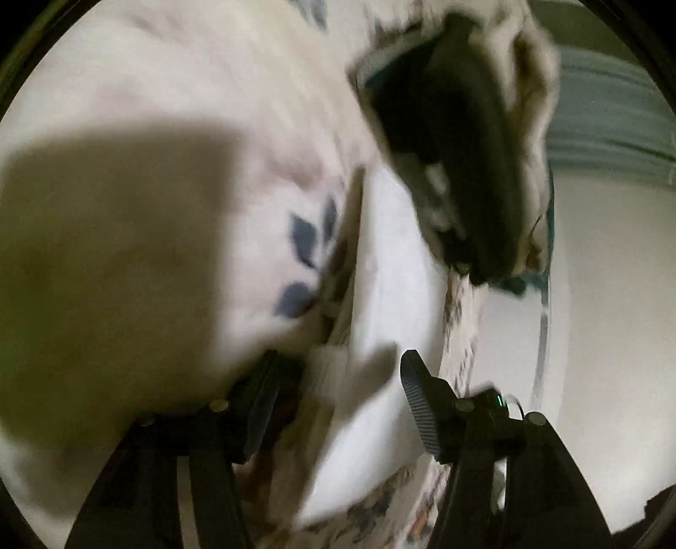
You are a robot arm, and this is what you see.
Input: Is the floral bedspread near 178,93 at less than 3 cm from the camera?
Output: no
Input: distance camera the spot at 382,86
No need to be exact.
Output: About 13 cm from the camera.
